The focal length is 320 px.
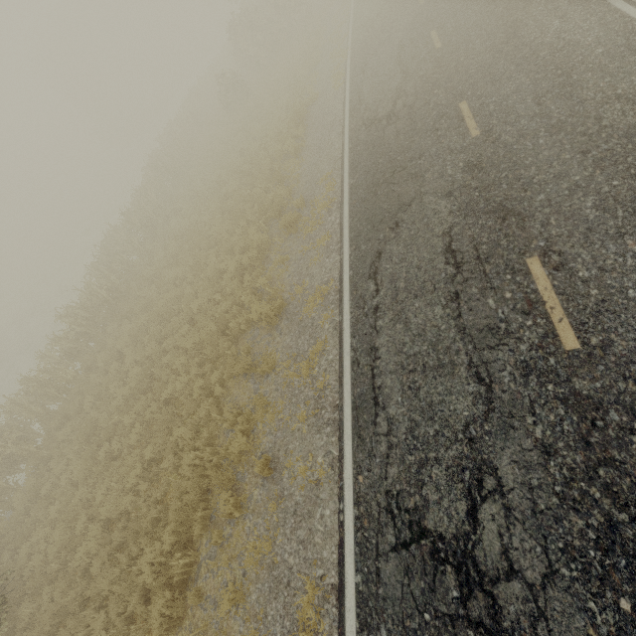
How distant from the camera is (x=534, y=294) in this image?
16.8 feet

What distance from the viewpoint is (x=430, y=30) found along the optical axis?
11.9 meters

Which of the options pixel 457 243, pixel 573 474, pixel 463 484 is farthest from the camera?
pixel 457 243

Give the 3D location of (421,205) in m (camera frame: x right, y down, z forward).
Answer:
(2.47, -2.68, 7.56)

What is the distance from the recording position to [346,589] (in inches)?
181

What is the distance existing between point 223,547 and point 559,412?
20.7 ft

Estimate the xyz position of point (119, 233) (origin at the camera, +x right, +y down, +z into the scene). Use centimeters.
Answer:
(-1211, -519, 1942)

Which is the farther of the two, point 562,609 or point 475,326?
point 475,326

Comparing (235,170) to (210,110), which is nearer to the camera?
(235,170)

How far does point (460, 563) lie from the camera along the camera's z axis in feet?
13.1

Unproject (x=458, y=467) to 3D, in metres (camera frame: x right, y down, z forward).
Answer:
(2.00, 2.13, 4.52)

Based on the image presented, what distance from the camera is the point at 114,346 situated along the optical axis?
13773 mm

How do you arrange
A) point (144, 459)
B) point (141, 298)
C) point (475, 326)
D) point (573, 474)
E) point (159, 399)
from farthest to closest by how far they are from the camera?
point (141, 298) > point (159, 399) > point (144, 459) > point (475, 326) > point (573, 474)

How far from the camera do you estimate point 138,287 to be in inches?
624

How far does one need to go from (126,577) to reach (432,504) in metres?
6.91

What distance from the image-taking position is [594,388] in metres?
4.11

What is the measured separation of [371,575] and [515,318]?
4.40 metres

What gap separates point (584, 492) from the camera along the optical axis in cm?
369

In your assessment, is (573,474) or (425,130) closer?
(573,474)
